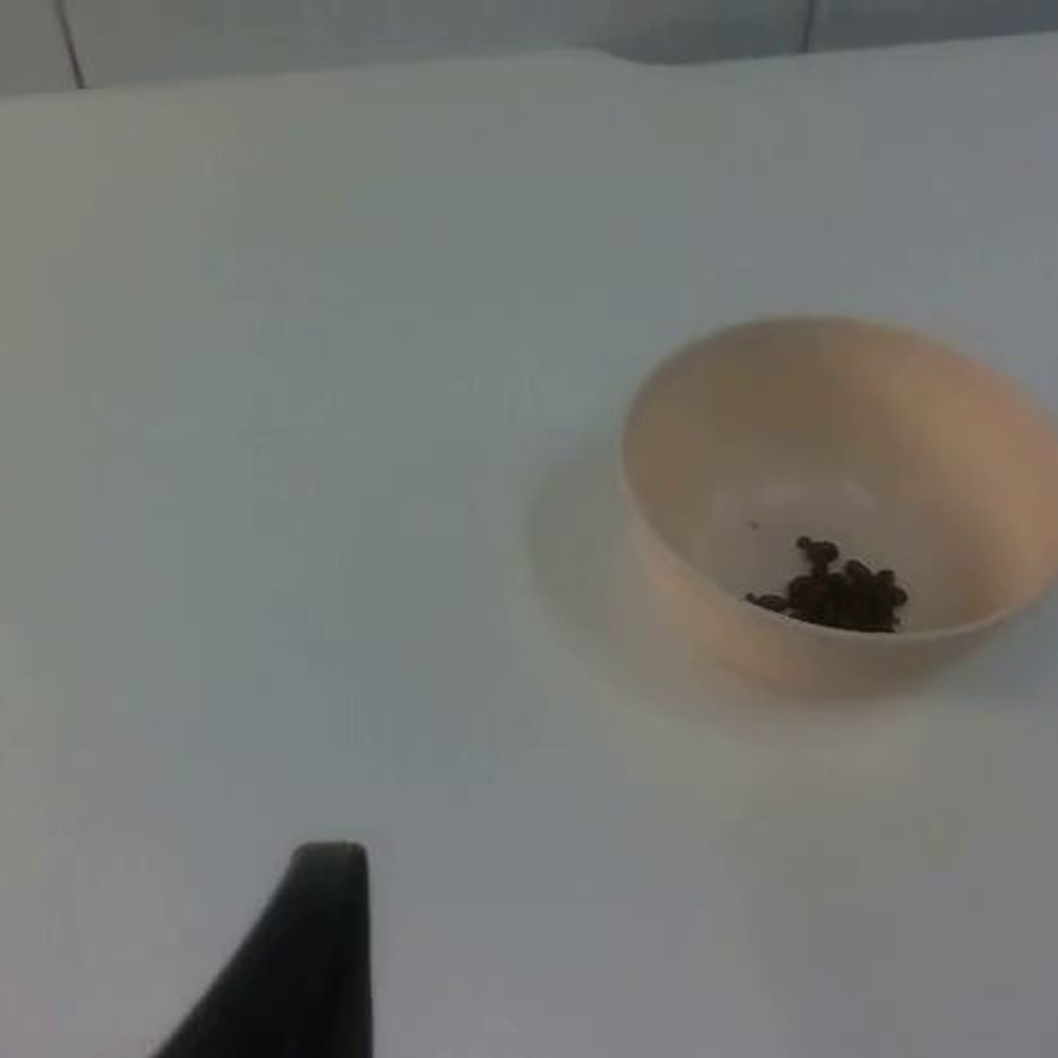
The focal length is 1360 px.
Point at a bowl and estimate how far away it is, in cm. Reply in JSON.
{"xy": [849, 504], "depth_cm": 51.8}
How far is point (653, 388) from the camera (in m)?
0.477
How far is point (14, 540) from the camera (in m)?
0.525
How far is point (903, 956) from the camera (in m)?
0.411
